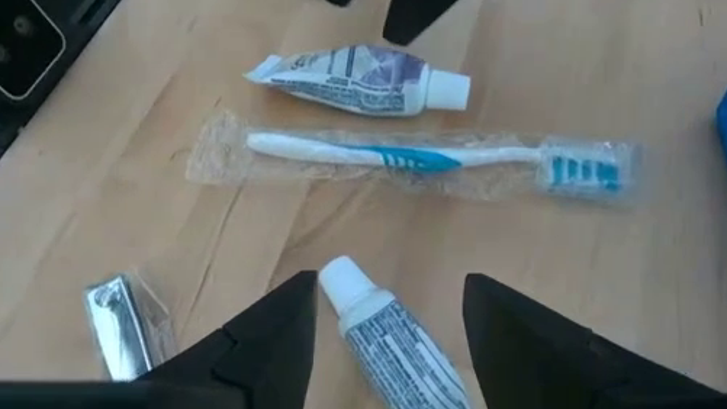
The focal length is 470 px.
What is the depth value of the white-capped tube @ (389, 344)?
15.6 cm.
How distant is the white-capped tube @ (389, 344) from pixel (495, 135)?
10.8 cm.
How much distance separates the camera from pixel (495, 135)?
21.2 cm.
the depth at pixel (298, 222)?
19.7 cm.
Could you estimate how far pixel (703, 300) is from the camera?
17.6 cm.
